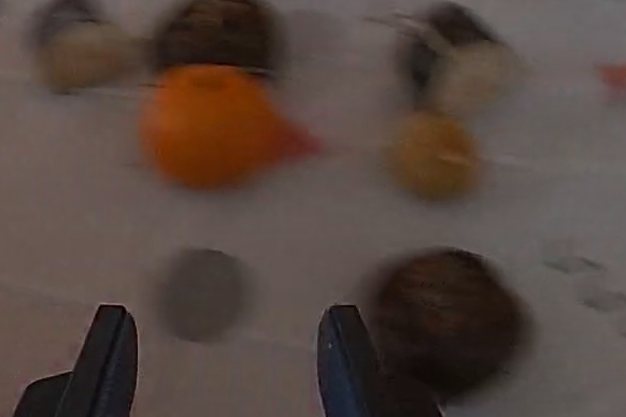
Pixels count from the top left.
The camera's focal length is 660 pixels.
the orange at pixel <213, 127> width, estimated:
4 cm.
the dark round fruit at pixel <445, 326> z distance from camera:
15 cm.
